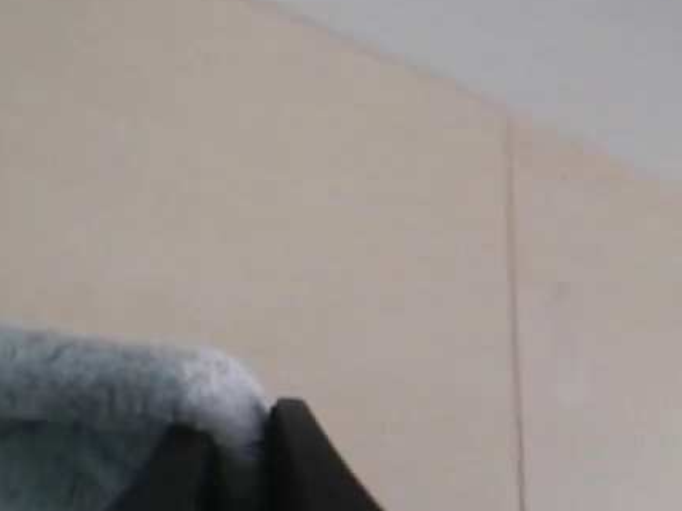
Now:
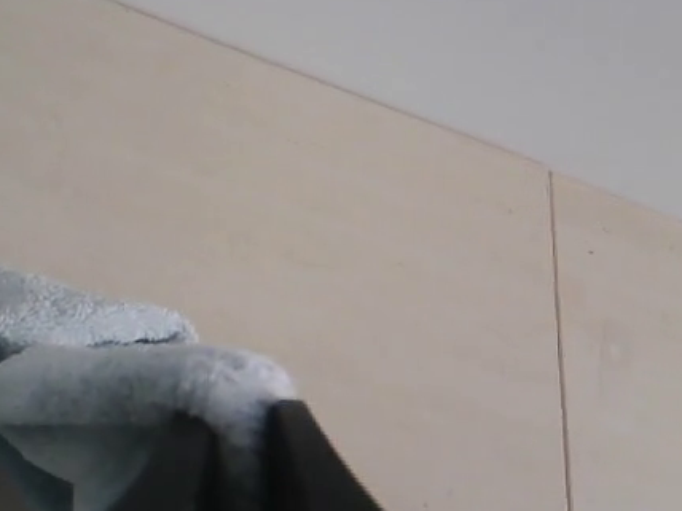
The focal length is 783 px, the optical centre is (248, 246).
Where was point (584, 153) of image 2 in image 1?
[543, 98]
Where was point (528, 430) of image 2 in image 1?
[481, 401]
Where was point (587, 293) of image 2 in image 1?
[542, 251]
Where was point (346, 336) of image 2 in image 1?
[288, 302]
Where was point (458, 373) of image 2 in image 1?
[408, 340]
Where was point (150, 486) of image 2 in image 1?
on the gripper
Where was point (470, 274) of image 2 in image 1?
[423, 231]
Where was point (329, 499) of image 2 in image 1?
on the gripper
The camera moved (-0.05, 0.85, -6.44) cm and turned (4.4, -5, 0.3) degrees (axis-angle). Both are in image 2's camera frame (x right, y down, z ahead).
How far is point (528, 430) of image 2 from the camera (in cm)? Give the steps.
In image 1: (481, 401)
Lens distortion: small
Corrected for the turn = (481, 401) rotated by (-4.4, 5, -0.3) degrees = (564, 469)
Shift in y = 469 - 430 = 39 px
Pixels from centre = 469 - 246 = 223 px
Depth = (focal length × move down - pixels from centre × move ahead) / shift = (783 × 0.85 - 223 × (-6.44)) / 39 = (665.55 - (-1436.12)) / 39 = 2101.67 / 39 = 53.9 cm
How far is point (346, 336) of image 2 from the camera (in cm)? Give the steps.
In image 1: (288, 302)
Lens distortion: small
Corrected for the turn = (288, 302) rotated by (-4.4, 5, -0.3) degrees = (358, 363)
Shift in y = 363 - 336 = 27 px
Pixels from centre = 363 - 246 = 117 px
Depth = (focal length × move down - pixels from centre × move ahead) / shift = (783 × 0.85 - 117 × (-6.44)) / 27 = (665.55 - (-753.48)) / 27 = 1419.03 / 27 = 52.6 cm
